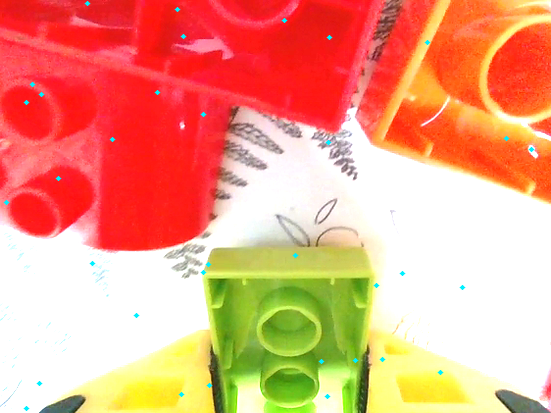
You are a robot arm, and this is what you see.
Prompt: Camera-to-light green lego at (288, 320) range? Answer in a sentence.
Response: I'd say 78 mm.

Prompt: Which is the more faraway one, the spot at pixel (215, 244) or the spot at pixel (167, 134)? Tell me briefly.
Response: the spot at pixel (215, 244)

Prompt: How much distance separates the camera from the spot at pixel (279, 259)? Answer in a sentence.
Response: It's 72 mm away.

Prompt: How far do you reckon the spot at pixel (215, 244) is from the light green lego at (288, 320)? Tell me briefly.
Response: Just about 24 mm.

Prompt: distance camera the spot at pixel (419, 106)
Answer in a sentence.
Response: It's about 69 mm away.

